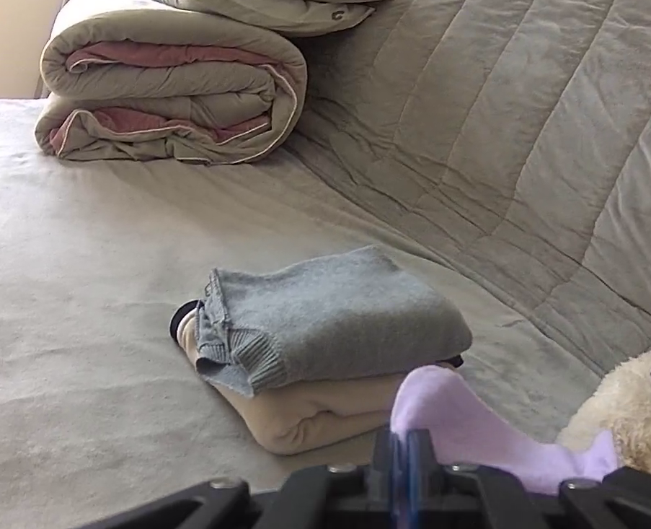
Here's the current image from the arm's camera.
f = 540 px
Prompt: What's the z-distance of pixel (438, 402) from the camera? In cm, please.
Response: 17.2cm

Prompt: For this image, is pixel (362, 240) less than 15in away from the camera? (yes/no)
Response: No

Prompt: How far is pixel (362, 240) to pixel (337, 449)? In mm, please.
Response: 389mm

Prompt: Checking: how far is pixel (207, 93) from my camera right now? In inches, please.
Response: 37.1in

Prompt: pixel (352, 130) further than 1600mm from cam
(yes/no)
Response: No

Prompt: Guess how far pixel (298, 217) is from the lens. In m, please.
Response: 0.793m

